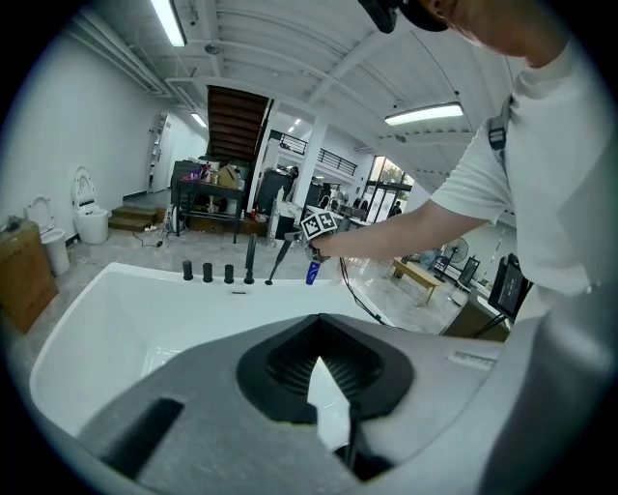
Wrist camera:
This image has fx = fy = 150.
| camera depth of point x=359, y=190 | 18.5 feet |
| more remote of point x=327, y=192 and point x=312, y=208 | point x=327, y=192 |
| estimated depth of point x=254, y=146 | 11.2 feet |
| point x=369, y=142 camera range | 9.6 feet |
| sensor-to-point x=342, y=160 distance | 17.2 feet |
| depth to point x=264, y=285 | 2.4 feet |
